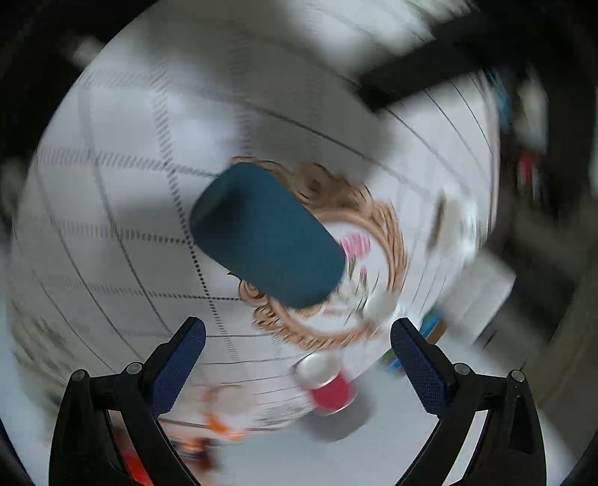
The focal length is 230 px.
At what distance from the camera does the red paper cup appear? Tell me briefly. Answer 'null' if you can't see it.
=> 319 millimeters or so.
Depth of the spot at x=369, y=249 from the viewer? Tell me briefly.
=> 238 millimeters from the camera.
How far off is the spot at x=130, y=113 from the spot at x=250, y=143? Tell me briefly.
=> Best guess: 83 millimeters.
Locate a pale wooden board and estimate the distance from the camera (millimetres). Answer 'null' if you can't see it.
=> null
